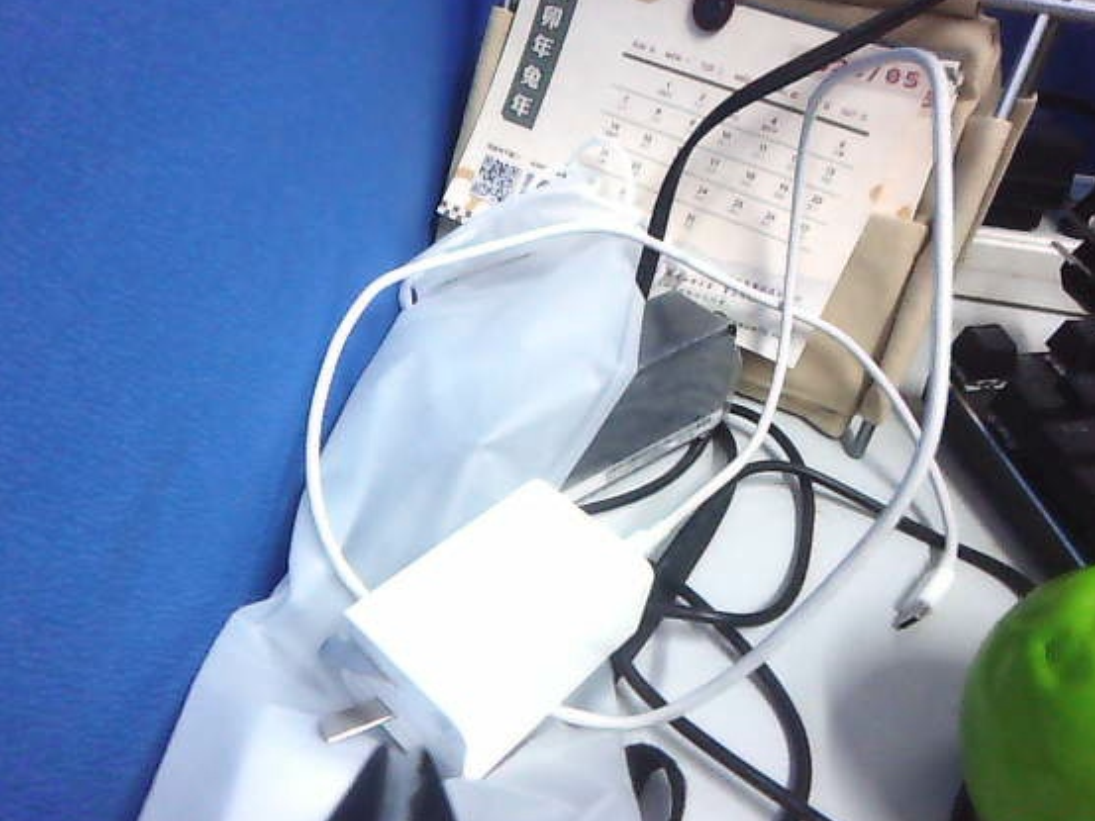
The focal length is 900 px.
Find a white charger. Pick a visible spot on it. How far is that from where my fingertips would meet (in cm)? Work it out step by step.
Where the fingertips would meet: pixel (402, 762), depth ≈ 9.5 cm
White charger: pixel (494, 620), depth ≈ 21.1 cm
Forward = object depth − fingertip depth = 21.1 − 9.5 = 11.6 cm
Right of the fingertips ≈ 1.0 cm
Down from the fingertips ≈ 1.3 cm
Total distance = √(forward² + right² + down²) = √(11.6² + 1.0² + 1.3²) = 11.7 cm
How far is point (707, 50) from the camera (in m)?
0.335
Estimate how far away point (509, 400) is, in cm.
27.2
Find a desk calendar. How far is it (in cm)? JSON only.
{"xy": [773, 141], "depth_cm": 32.7}
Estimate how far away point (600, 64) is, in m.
0.356
